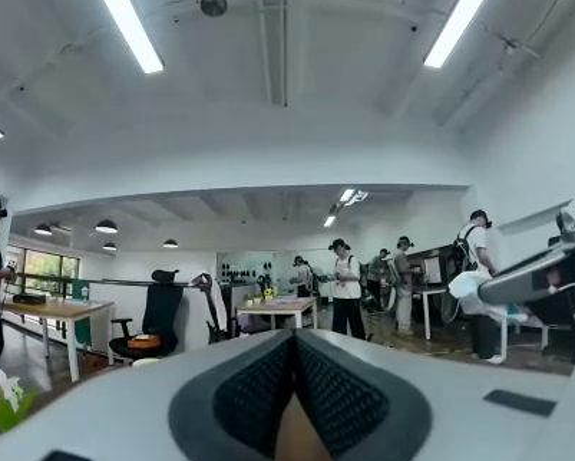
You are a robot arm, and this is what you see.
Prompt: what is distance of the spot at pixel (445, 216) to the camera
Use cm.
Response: 339.8 centimeters

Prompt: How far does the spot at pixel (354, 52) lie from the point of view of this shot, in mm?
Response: 2044 millimeters

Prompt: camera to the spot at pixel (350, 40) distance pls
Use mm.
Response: 1901 millimeters

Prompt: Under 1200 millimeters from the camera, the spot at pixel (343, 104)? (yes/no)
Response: No

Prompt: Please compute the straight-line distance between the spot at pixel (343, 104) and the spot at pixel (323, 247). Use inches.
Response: 129.6 inches

